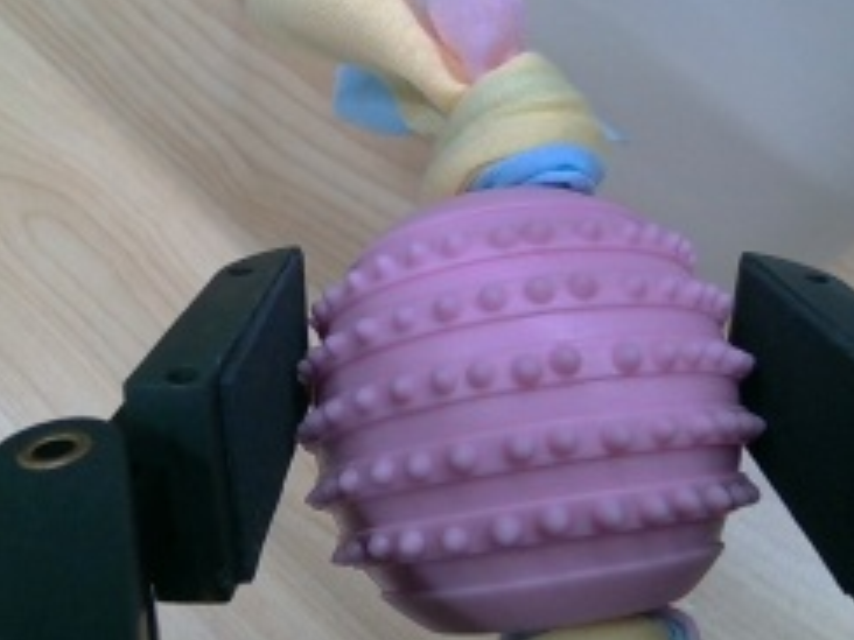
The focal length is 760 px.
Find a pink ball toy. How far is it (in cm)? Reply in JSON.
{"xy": [526, 428], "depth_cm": 6.9}
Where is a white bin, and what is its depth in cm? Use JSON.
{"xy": [806, 15], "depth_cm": 13.0}
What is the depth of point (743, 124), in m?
0.160
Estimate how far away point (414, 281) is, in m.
0.080
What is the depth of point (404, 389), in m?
0.074
